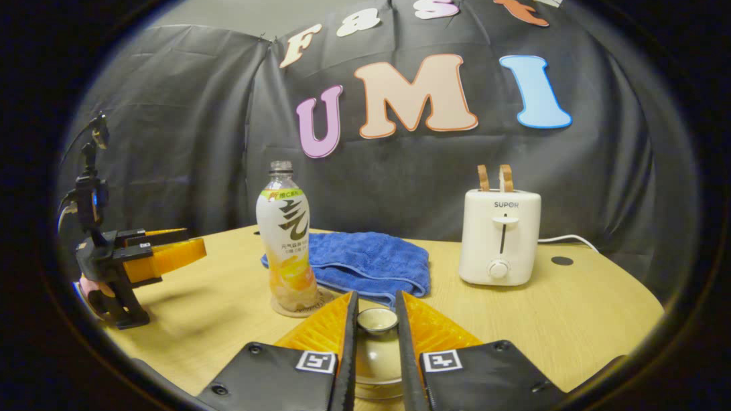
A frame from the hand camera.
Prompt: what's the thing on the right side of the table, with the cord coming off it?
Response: a white toaster

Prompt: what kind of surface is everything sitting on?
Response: a light wood table

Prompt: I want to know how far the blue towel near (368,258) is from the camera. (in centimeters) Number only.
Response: 37.0

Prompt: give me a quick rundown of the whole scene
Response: A wrist or hand-held camera looks over a table with a drink bottle, a blue towel and a white toaster on it. A gripper with orange and black fingers is at the bottom around a round, shiny container, and another orange and black gripper-like device sits on the left. Behind it all is a black sheet with big coloured letters on it.

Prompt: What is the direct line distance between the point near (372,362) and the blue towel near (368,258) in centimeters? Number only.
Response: 28.3

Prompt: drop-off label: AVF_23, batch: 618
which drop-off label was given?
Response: AVF_23

